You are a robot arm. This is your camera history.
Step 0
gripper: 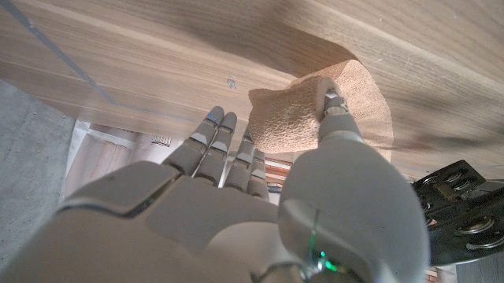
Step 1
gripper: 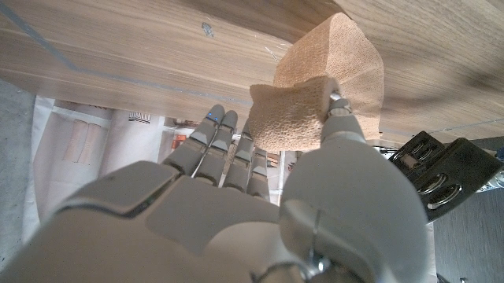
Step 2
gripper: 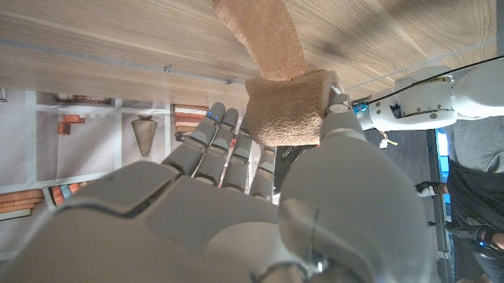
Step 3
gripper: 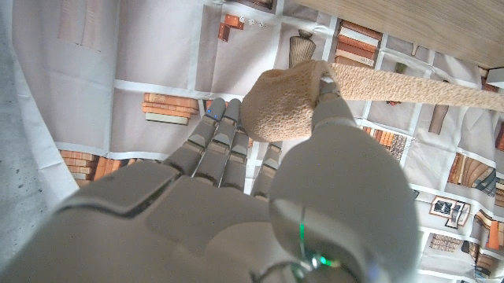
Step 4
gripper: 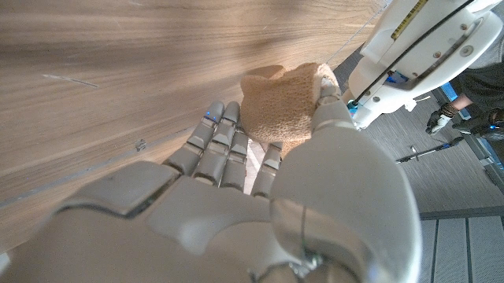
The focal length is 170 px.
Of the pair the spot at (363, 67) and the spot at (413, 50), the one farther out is the spot at (363, 67).
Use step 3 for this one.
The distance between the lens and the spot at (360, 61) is 50.2 centimeters.
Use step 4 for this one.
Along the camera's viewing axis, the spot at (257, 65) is 32.7 centimeters out.
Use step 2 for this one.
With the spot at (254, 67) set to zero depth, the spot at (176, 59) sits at -6.6 centimeters.
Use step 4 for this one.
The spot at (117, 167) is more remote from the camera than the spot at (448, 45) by 19.3 centimeters.
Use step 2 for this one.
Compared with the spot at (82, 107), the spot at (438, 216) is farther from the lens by 89.0 centimeters.
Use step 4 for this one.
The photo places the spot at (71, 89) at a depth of 15.8 centimeters.
